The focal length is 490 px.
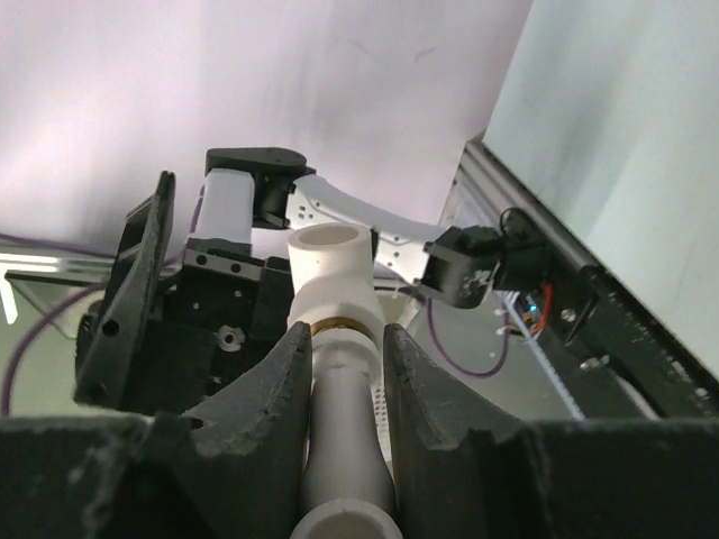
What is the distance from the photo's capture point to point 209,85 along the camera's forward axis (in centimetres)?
70.2

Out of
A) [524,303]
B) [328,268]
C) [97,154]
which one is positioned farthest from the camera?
[97,154]

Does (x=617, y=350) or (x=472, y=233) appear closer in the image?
(x=617, y=350)

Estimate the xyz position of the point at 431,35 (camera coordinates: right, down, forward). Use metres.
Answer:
(0.106, -0.345, 0.711)

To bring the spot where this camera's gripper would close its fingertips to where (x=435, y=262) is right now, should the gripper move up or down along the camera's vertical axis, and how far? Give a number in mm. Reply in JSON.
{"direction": "up", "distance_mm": 26}

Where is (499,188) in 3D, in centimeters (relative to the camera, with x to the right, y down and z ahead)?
(20.2, -11.8, 70.3)

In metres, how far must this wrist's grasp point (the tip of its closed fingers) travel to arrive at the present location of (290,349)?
0.036

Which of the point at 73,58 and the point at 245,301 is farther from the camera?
the point at 73,58

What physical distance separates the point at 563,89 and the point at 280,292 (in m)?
0.479

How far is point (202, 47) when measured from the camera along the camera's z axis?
670 mm

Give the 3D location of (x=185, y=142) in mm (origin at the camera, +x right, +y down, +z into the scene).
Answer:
(-269, -198, 743)

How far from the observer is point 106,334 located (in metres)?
0.229

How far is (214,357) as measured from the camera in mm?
270

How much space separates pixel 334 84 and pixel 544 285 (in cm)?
42.5

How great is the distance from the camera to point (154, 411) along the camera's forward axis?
0.818ft

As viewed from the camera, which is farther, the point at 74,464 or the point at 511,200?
the point at 511,200

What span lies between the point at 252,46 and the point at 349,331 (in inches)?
25.63

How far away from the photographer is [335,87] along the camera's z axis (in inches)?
28.87

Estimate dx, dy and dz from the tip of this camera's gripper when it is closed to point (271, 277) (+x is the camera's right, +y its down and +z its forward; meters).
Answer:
(-0.048, -0.013, 0.134)

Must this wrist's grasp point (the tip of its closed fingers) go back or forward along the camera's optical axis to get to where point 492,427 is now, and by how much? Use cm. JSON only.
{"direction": "back", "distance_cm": 8.0}

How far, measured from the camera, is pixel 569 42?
1.909ft

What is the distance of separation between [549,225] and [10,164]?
30.61 inches

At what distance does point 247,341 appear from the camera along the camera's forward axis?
281 millimetres

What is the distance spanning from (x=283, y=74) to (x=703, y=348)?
614 mm

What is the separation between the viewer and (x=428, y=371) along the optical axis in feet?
0.326

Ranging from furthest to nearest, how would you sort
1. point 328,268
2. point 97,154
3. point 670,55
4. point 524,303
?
point 97,154, point 524,303, point 670,55, point 328,268

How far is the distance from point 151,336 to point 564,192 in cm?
48.6
